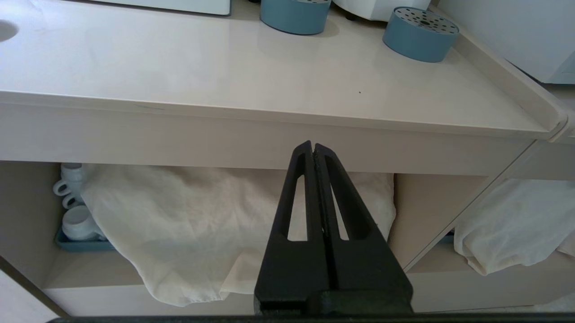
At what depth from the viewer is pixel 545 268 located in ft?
2.87

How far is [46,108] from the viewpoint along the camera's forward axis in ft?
0.96

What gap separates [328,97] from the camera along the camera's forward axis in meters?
0.37

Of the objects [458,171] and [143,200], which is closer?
[458,171]

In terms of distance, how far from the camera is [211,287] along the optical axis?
66.7 centimetres

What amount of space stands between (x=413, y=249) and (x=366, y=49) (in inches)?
18.61

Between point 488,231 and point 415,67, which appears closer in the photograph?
point 415,67

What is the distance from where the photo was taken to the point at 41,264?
0.59 meters

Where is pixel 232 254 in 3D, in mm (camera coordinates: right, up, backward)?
(-133, -214, -690)

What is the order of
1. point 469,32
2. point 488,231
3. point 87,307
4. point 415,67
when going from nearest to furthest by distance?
point 415,67 → point 469,32 → point 87,307 → point 488,231

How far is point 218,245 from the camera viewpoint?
0.67 metres

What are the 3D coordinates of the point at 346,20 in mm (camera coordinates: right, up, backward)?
(116, 288, -586)

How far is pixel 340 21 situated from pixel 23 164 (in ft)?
2.15

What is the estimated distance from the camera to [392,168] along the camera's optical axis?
1.401 feet

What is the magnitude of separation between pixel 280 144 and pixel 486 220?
2.274ft

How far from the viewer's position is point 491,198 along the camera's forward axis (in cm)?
70.5

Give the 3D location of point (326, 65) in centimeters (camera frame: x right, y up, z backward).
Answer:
(5.6, 14.4, -42.8)

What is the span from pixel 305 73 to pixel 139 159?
0.24m

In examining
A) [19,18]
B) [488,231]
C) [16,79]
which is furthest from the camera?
[488,231]

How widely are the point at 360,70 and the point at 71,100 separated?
0.36 m

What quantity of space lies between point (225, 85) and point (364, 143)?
0.19 meters

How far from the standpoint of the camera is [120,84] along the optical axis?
12.33 inches

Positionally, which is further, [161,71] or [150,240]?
[150,240]
